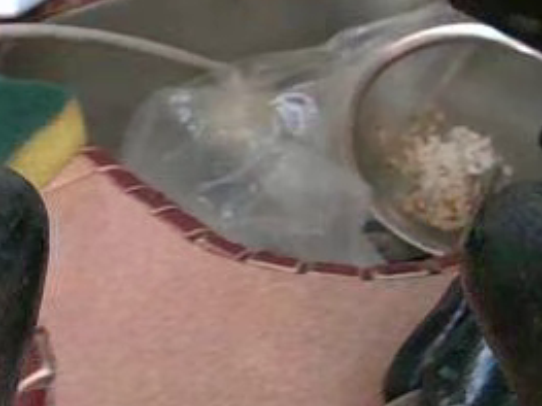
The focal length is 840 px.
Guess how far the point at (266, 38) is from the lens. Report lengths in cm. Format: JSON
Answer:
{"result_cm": 61.4}
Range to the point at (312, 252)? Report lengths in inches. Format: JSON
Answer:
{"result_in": 18.3}
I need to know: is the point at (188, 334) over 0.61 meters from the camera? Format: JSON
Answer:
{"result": false}
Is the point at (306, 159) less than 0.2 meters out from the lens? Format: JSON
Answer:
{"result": false}
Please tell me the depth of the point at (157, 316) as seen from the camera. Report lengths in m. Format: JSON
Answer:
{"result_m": 0.257}
